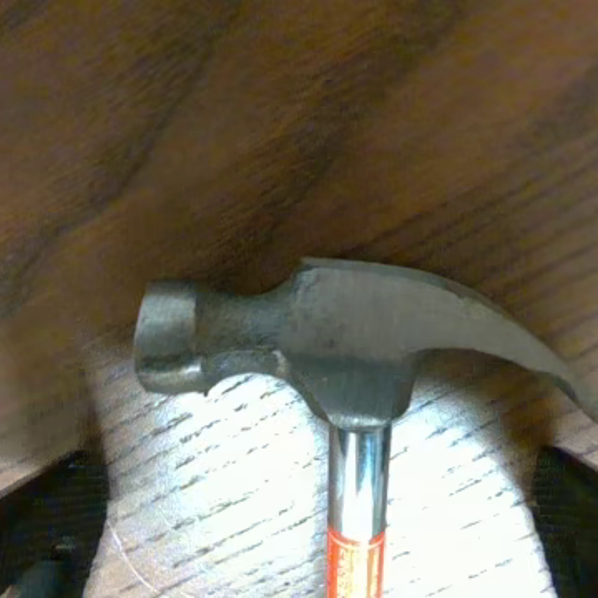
the orange grip separation from fingertips - 1.3 centimeters
